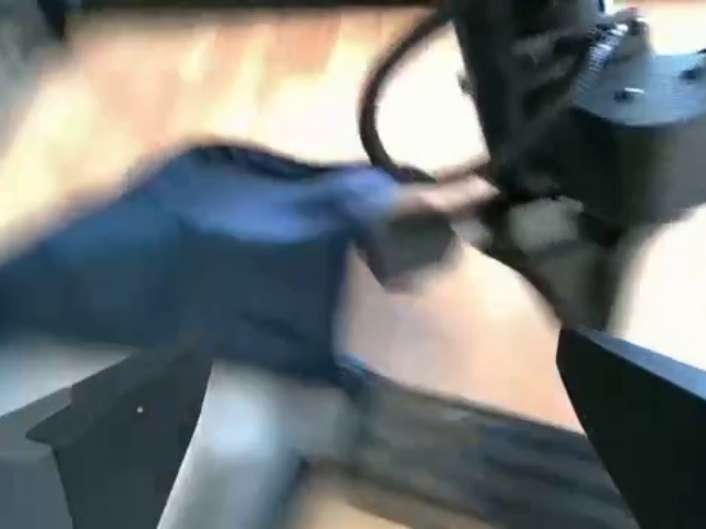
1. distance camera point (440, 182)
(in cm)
20.5 cm
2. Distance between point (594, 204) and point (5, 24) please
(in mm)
680 mm
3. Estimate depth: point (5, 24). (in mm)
549 mm
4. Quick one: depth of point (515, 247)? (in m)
0.187 m
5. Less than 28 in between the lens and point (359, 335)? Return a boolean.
true
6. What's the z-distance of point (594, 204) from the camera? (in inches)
6.3 in
